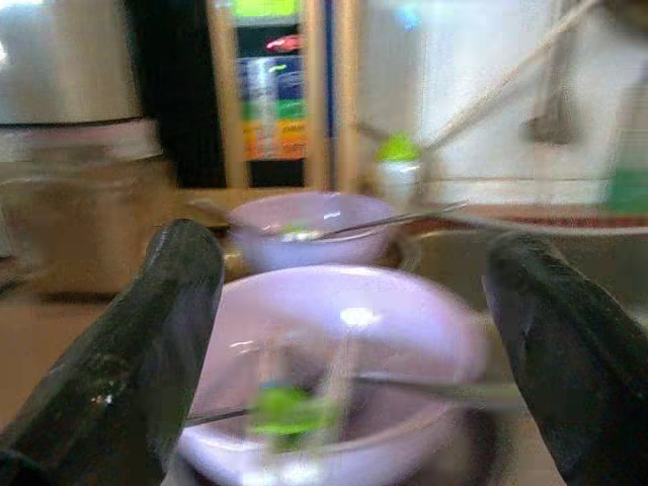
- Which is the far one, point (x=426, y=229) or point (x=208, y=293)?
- point (x=426, y=229)
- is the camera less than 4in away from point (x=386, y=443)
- no
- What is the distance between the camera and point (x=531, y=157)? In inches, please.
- 23.2in
